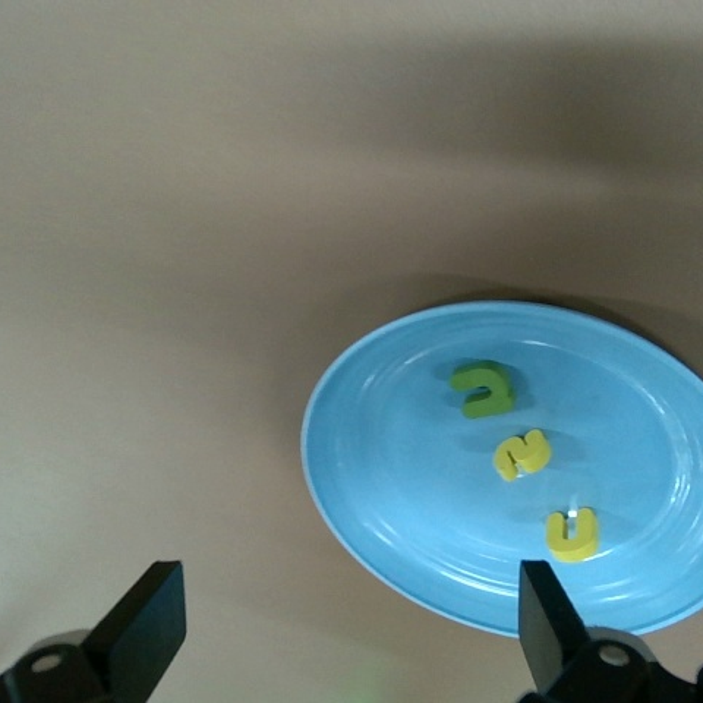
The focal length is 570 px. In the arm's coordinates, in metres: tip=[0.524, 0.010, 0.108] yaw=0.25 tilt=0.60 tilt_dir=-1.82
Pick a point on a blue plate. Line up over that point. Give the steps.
Blue plate: pixel (385, 482)
Where the gripper would land: (437, 372)
Error right in the picture ~ -0.023 m
Error up in the picture ~ -0.070 m
Picture right, in the arm's axes = (cos(yaw), sin(yaw)) = (cos(0.25), sin(0.25)) = (0.969, 0.247)
Picture up, in the arm's axes = (-sin(yaw), cos(yaw)) = (-0.247, 0.969)
Move = error right * picture right + error up * picture up = -0.023 * (0.969, 0.247) + (-0.070) * (-0.247, 0.969) = (-0.005, -0.074) m
Goal = tip + move = (0.524, 0.010) + (-0.005, -0.074) = (0.519, -0.064) m
Distance to move = sqrt((-0.005)**2 + (-0.074)**2) = 0.074 m
Lined up before the move (within 0.02 m)? 0.074 >= 0.02, so no
